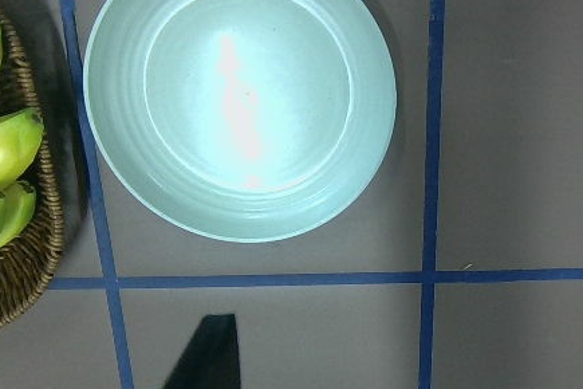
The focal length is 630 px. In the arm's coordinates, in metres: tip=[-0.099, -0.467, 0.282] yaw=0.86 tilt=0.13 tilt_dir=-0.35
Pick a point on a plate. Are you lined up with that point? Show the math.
Plate: pixel (240, 87)
Spot straight below the gripper: (387, 101)
Error right in the image ≈ -0.097 m
Error up in the image ≈ 0.010 m
Image right, in the arm's axes = (cos(yaw), sin(yaw)) = (cos(0.86), sin(0.86)) = (0.652, 0.758)
Image up, in the arm's axes = (-sin(yaw), cos(yaw)) = (-0.758, 0.652)
Move = error right · image right + error up · image up = -0.097 · (0.652, 0.758) + 0.010 · (-0.758, 0.652) = (-0.071, -0.067) m
New position = tip + move = (-0.099, -0.467) + (-0.071, -0.067) = (-0.170, -0.534) m
Length of the move = √((-0.071)² + (-0.067)²) = 0.098 m
Lined up (within 0.02 m)? 0.098 ≥ 0.02, so no
